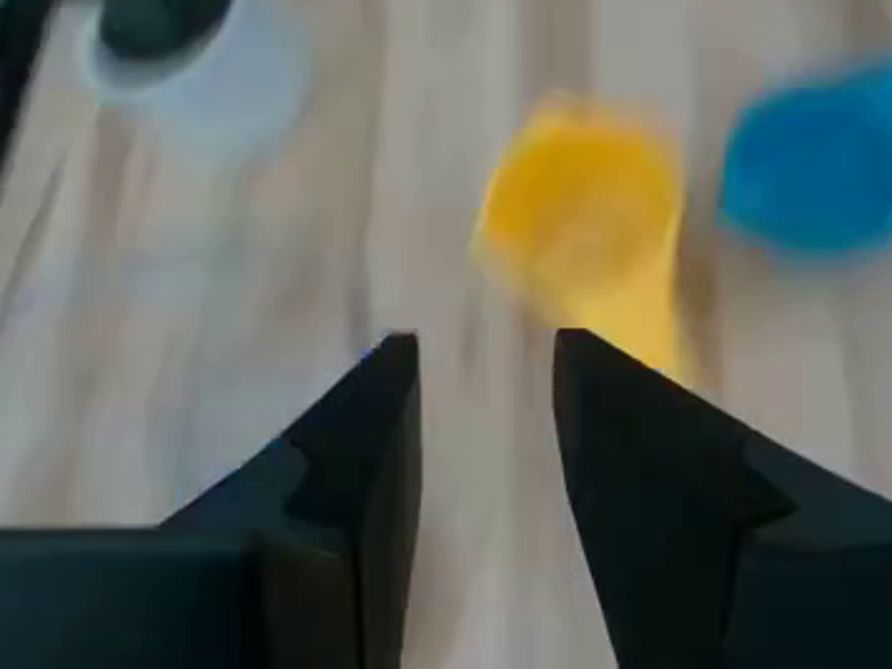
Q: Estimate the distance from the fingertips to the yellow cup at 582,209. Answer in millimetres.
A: 246
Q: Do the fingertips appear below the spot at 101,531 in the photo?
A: no
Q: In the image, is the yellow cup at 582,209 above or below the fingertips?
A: above
